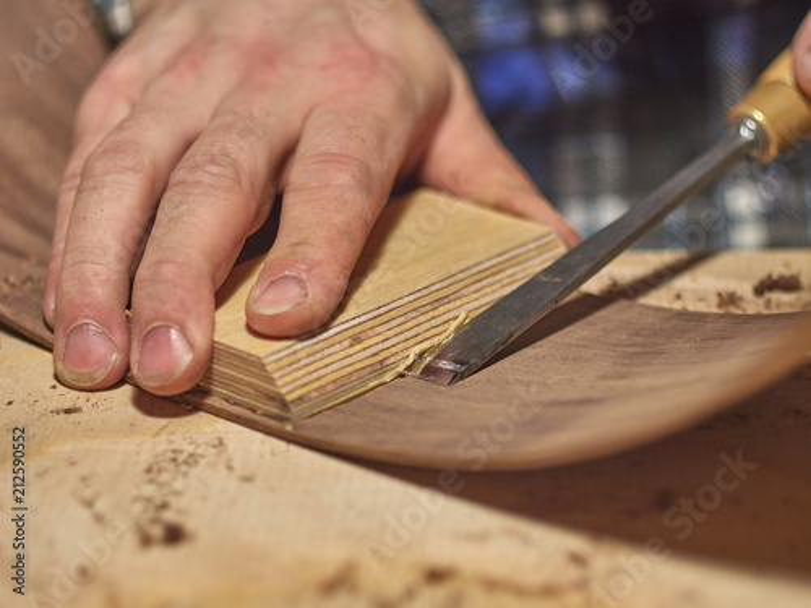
Query: Estimate how far from the lens the layered plywood block near (378, 307) is. Use cm. Reply in plain English.
Result: From where the picture was taken, the layered plywood block near (378, 307) is about 23.5cm away.
Query: Need depth of the point at (192, 38) from the camera. Use cm. Reply in plain English.
Result: The depth at the point at (192, 38) is 30.3cm.
Query: Report the depth value at the point at (396, 258). Use cm. Reply in plain English.
Result: The camera is separated from the point at (396, 258) by 25.8cm.
Query: Which of the point at (41, 180) and the point at (774, 461) is the camera farther from? Reply in plain English.
Result: Depth comparison of the point at (41, 180) and the point at (774, 461): the farther is the point at (41, 180).
Query: How much distance lies between the layered plywood block near (378, 307) and the point at (41, 180), point to point, in cm? Reply in plain English.
Result: Straight-line distance, the layered plywood block near (378, 307) to the point at (41, 180): 12.3cm.
Query: I'd like to know the distance between the point at (396, 258) and the point at (774, 461). Use cm. Reply in plain English.
Result: The distance from the point at (396, 258) to the point at (774, 461) is 9.5cm.
